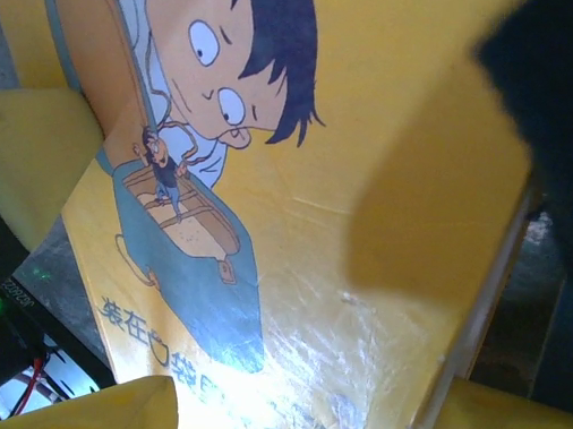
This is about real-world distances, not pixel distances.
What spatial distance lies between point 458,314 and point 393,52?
0.042 m

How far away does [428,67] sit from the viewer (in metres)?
0.062

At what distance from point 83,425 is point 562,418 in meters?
0.078

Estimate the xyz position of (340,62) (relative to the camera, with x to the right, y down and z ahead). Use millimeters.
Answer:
(8, -24, 70)

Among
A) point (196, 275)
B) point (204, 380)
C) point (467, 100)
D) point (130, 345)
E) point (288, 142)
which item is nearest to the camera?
point (467, 100)

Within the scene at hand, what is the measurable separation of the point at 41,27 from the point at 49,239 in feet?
0.427

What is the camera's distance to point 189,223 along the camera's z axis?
0.360ft

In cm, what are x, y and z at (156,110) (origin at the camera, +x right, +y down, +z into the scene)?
(-2.9, -2.3, 10.0)

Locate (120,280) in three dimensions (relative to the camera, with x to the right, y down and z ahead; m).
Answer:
(-0.056, 0.022, 0.149)

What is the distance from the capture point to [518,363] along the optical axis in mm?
85

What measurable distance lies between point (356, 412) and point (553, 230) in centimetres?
5.5

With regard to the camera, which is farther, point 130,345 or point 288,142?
point 130,345

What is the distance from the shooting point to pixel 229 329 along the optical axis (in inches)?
4.50

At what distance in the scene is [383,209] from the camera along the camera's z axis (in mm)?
73

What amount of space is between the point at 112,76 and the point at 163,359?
9.6cm

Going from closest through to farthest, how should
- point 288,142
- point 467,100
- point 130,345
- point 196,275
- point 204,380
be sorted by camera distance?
point 467,100 < point 288,142 < point 196,275 < point 204,380 < point 130,345

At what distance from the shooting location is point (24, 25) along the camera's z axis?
0.122m

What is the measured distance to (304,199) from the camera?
8.5cm

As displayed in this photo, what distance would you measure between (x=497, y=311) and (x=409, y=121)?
1.66 inches

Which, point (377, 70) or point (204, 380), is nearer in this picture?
point (377, 70)

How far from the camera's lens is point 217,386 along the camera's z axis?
133 millimetres

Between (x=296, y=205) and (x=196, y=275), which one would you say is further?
(x=196, y=275)

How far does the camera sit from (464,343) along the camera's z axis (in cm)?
7.9
